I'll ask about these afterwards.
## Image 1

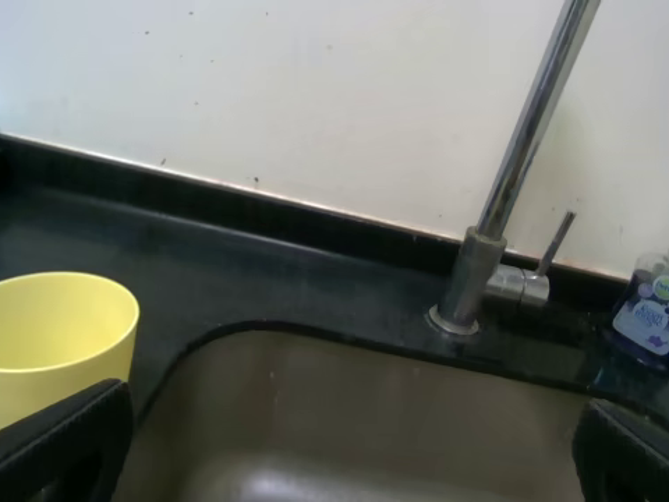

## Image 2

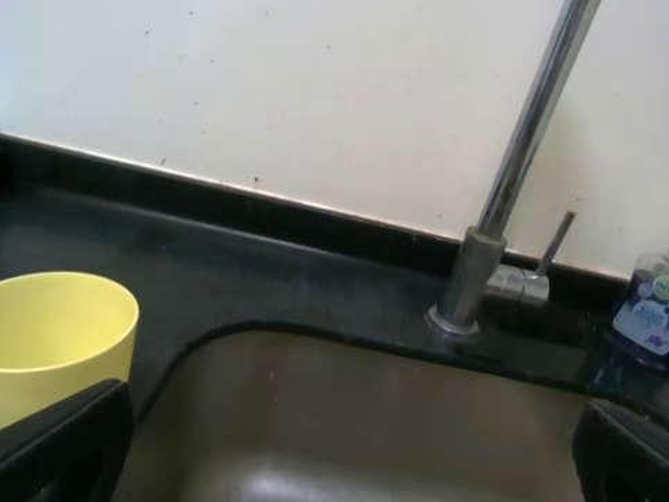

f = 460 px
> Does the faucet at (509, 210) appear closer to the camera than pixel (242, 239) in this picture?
yes
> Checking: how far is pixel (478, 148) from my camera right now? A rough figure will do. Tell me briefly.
About 19 inches.
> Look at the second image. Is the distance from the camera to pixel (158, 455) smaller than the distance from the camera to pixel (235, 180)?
yes
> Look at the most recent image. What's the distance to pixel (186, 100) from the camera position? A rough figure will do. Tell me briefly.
About 19 inches.
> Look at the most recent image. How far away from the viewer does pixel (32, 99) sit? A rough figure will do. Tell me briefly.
Estimated at 19 inches.
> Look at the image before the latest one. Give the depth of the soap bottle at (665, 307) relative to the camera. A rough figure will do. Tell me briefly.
About 17 inches.
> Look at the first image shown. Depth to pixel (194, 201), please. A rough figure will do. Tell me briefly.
It's 19 inches away.
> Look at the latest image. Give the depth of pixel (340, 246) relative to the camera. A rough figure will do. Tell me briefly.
It's roughly 20 inches from the lens.
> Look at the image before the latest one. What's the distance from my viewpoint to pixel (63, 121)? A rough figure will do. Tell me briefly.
Depth: 20 inches.
